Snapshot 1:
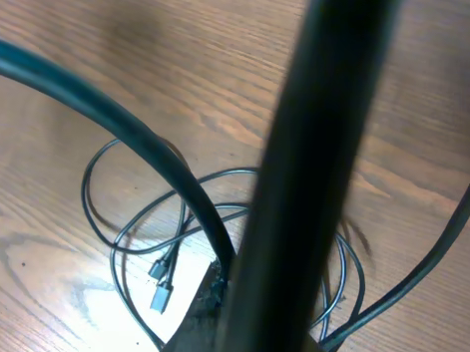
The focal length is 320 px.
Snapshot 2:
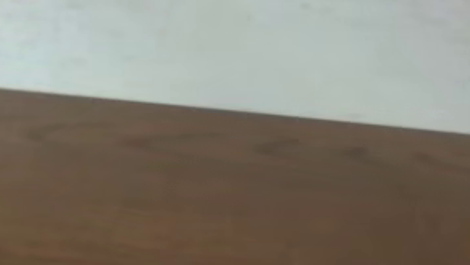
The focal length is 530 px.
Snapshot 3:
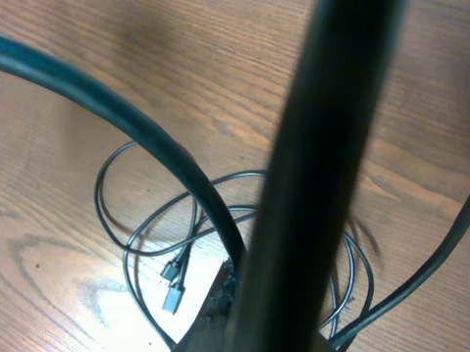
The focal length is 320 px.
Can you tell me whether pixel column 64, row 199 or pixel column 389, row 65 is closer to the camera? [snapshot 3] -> Pixel column 389, row 65.
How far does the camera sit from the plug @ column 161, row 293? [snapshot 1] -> 13.1in.
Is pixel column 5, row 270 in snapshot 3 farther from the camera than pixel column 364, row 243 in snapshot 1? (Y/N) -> Y.
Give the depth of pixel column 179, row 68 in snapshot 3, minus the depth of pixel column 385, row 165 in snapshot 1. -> 2.1in.
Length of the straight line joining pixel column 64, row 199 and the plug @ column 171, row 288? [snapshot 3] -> 6.6in.
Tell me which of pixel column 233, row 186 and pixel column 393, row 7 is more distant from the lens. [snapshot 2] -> Pixel column 393, row 7.
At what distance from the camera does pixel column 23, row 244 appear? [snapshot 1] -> 14.4in.
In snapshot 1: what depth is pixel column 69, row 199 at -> 14.3in.
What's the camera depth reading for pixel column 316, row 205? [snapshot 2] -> 17.5in.
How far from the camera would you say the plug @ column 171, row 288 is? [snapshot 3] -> 13.2in.
